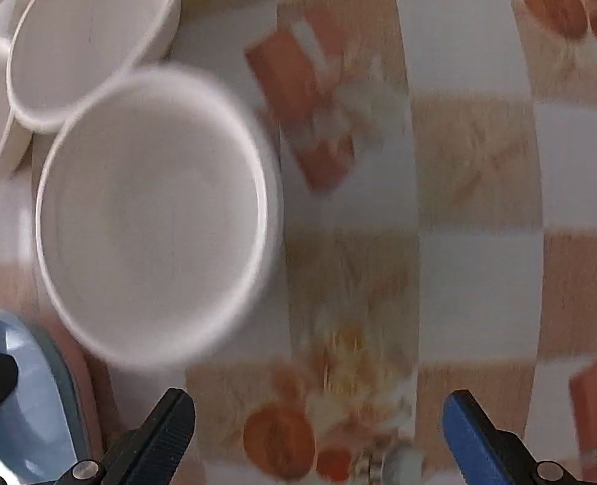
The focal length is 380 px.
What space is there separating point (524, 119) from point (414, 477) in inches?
9.50

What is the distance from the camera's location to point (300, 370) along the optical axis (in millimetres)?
220

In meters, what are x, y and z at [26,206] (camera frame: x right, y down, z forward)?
(-0.241, -0.040, 0.270)

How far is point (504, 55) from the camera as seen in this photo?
18.9 centimetres

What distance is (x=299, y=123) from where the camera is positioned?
219mm

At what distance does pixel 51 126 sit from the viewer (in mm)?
182

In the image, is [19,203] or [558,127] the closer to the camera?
[558,127]

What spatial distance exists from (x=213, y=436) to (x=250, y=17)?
290mm

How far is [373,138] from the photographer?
0.689 ft

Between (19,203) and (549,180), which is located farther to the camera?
(19,203)

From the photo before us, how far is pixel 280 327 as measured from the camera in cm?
22.1

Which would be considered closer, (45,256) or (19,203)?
(45,256)

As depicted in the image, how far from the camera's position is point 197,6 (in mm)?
231

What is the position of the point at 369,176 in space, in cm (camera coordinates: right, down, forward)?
(4.0, -3.8, 21.1)

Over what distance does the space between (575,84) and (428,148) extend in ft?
0.382

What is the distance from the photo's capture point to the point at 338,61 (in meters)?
0.213

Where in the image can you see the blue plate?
[28, 395]

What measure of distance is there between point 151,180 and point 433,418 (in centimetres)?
22.7
